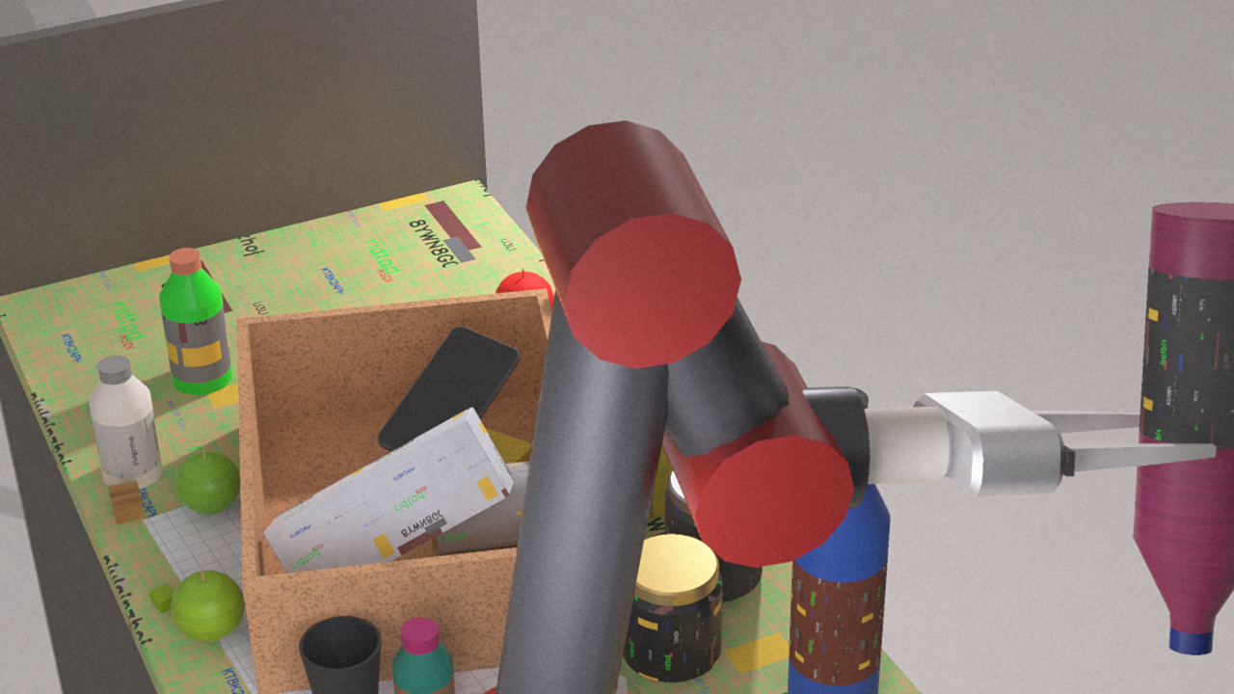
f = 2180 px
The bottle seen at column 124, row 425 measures 0.06 meters across.
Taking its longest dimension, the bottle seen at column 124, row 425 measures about 0.12 meters.
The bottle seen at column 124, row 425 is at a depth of 2.03 meters.
